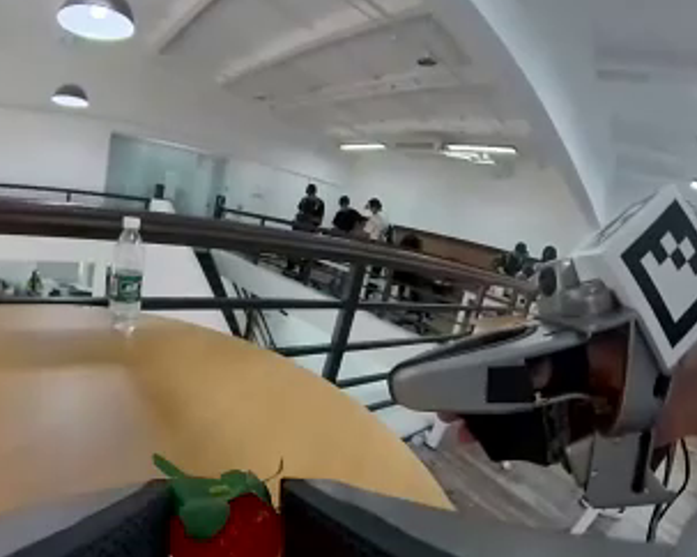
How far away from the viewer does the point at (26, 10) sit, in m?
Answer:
Roughly 2.72 meters from the viewpoint.
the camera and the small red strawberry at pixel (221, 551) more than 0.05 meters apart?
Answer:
yes
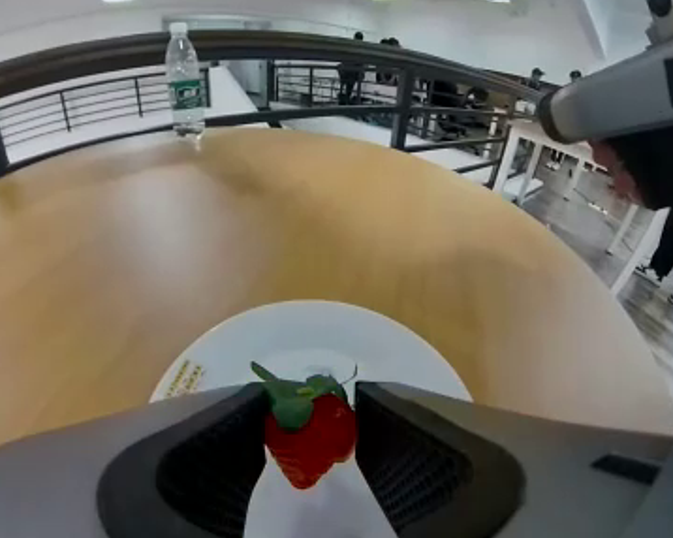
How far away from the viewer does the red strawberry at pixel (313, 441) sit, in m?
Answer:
Roughly 0.09 meters from the viewpoint.
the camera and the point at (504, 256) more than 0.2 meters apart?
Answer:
yes
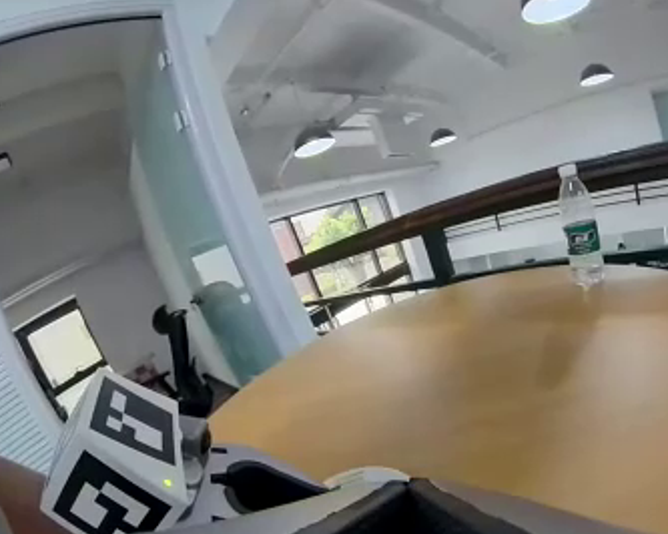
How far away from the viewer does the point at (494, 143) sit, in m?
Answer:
Roughly 5.52 meters from the viewpoint.
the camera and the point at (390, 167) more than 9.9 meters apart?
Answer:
no
